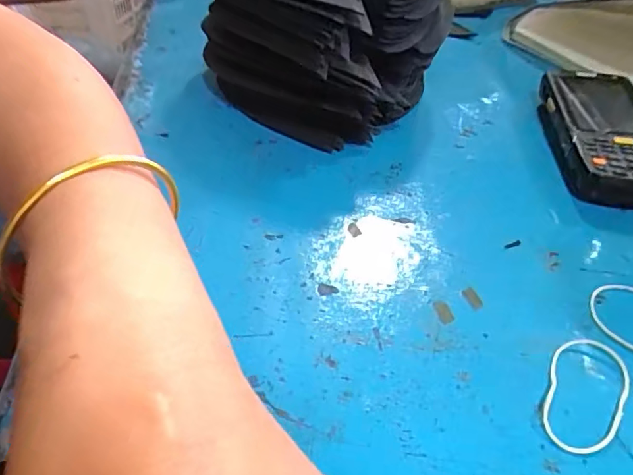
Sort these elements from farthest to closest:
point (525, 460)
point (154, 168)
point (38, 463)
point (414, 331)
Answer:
point (414, 331) → point (525, 460) → point (154, 168) → point (38, 463)

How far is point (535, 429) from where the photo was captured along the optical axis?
235 millimetres

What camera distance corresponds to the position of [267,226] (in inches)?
12.64

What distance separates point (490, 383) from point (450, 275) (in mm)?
71

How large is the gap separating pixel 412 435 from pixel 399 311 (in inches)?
2.73

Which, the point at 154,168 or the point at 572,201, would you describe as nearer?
the point at 154,168

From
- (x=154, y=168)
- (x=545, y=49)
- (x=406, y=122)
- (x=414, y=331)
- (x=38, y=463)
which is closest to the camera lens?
(x=38, y=463)

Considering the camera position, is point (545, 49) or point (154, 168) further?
point (545, 49)

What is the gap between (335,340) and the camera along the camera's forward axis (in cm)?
26.4

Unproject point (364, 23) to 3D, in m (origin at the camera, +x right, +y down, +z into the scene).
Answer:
(0.031, -0.138, 0.322)

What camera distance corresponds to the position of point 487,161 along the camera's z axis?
391 millimetres

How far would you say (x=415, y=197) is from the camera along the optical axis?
35.1cm

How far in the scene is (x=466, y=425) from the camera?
23.7 cm

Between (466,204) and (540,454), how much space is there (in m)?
0.171

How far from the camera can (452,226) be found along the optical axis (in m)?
0.333

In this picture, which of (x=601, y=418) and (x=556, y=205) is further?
(x=556, y=205)

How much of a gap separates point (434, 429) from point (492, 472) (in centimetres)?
2.9

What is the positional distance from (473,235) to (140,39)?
0.409 m

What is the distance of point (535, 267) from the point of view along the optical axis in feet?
1.020

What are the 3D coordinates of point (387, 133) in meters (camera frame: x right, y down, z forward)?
(0.058, -0.086, 0.413)

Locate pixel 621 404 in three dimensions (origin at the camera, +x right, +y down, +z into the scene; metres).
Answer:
(0.146, 0.080, 0.249)

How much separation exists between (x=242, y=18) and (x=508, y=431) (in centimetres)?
31.8

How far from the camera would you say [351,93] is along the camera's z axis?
13.50 inches
